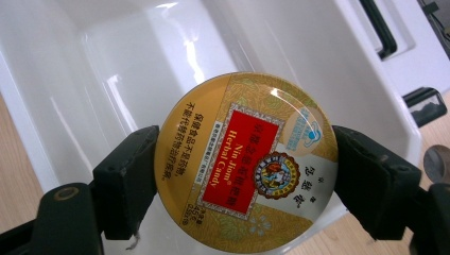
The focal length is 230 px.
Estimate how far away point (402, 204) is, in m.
0.06
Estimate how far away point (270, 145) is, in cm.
7.2
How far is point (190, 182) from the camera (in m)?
0.07
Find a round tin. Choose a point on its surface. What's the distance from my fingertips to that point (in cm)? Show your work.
Where the fingertips would meet: at (242, 140), depth ~ 11.2 cm
Round tin: at (245, 162), depth ~ 7.3 cm
Ahead = object depth - fingertip depth = 7.3 - 11.2 = -3.9 cm
Right of the fingertips ~ -0.2 cm
Down from the fingertips ~ 0.4 cm
Total distance = sqrt(ahead**2 + right**2 + down**2) = sqrt((-3.9)**2 + (-0.2)**2 + 0.4**2) = 3.9 cm
